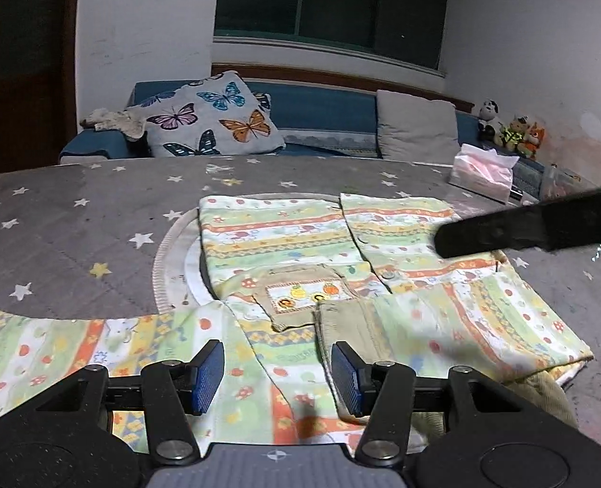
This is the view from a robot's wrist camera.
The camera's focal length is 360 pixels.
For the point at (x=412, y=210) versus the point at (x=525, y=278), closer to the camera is the point at (x=525, y=278).
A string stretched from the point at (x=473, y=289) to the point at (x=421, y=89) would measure 2.96m.
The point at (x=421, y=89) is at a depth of 2.73m.
